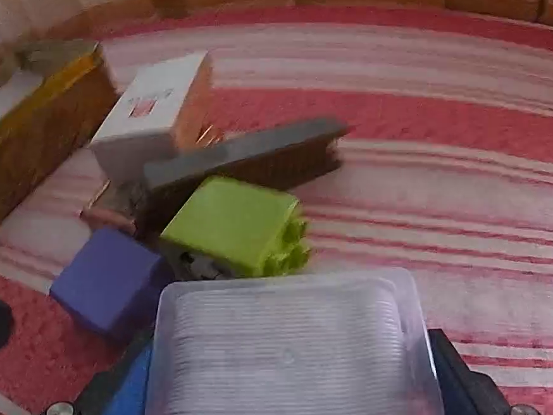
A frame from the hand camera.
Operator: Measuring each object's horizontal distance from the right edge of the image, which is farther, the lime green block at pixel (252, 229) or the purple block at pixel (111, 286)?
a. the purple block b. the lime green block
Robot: a
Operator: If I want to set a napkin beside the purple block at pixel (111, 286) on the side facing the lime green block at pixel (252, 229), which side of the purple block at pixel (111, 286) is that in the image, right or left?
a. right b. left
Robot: a
